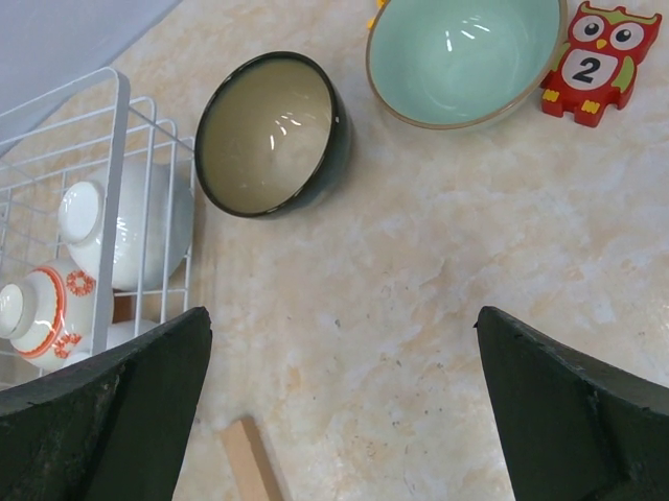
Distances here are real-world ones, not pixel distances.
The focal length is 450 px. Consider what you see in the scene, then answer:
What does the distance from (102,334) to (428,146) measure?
259mm

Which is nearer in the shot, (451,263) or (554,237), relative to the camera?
(554,237)

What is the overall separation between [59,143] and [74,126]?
32 mm

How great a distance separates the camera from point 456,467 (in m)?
0.285

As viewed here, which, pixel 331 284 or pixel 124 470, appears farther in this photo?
pixel 331 284

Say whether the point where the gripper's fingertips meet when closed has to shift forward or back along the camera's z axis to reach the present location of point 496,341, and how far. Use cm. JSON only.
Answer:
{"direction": "back", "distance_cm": 2.0}

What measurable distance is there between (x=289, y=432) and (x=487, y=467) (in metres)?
0.149

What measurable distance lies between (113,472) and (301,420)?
27.0 cm

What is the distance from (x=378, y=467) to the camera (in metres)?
0.310

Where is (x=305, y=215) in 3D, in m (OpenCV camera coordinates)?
(-0.023, -0.029, 0.376)

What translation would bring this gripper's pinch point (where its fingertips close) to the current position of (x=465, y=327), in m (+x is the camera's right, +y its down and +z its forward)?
(0.085, 0.030, 0.149)

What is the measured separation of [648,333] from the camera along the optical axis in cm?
24.8

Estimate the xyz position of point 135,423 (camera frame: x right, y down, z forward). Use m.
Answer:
(-0.042, 0.037, 0.097)

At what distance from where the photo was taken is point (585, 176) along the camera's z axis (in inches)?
10.95

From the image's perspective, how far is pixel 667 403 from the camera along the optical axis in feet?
0.233

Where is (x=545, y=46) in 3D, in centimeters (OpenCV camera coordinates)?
(12.0, -11.6, 25.0)

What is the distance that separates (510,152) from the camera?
303mm

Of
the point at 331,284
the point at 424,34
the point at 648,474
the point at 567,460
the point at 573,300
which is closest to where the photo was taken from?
the point at 648,474

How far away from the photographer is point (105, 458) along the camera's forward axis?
0.085m

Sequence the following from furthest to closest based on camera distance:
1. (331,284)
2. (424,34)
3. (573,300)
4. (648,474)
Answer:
(331,284)
(424,34)
(573,300)
(648,474)

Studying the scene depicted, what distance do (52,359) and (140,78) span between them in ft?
1.016

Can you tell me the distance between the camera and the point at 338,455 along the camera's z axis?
32.5cm

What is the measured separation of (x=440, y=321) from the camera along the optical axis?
0.307 meters

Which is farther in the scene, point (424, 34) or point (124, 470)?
point (424, 34)

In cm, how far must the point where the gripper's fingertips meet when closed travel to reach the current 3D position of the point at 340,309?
19.8

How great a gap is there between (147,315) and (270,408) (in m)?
0.165

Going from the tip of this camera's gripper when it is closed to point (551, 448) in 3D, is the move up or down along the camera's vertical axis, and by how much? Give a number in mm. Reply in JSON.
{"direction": "down", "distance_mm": 21}
